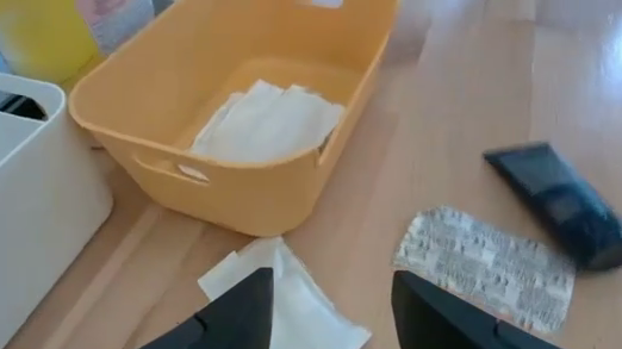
Input: Does the patterned sachet near [485, 267] appear somewhere other than right of the photo's centre?
Output: No
Input: For a narrow frame that holds only half the photo, left or right, which half should go in so the black tube is included?
Output: Right
